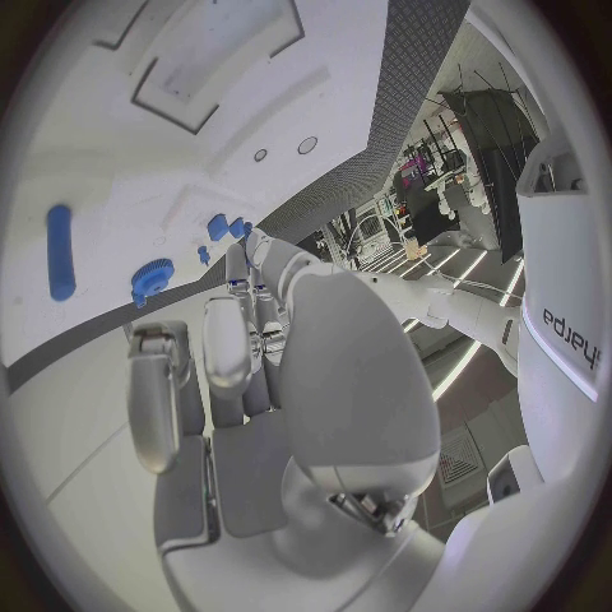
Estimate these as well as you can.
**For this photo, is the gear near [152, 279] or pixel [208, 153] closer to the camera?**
Pixel [208, 153].

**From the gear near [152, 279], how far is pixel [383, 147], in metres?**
0.388 m.

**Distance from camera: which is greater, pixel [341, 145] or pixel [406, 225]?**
Pixel [406, 225].

